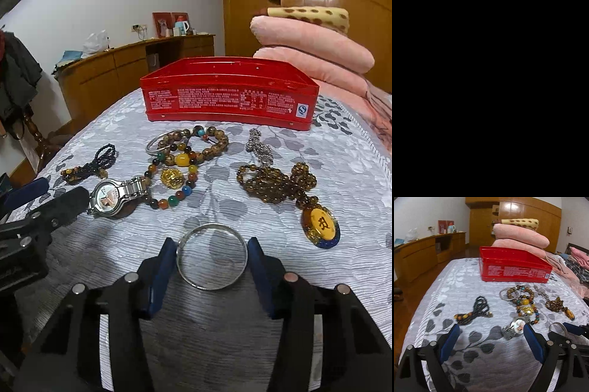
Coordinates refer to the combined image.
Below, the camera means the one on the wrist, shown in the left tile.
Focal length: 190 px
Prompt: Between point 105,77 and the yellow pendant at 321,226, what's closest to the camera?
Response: It's the yellow pendant at 321,226.

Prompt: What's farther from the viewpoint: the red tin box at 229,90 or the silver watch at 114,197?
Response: That would be the red tin box.

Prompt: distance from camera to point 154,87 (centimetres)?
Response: About 21.5 centimetres from the camera.

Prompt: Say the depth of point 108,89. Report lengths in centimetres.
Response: I'd estimate 126.5 centimetres.

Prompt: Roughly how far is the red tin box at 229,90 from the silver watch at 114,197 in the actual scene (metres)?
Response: approx 0.178 metres

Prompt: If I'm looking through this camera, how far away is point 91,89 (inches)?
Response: Point 91,89 sits about 44.8 inches away.

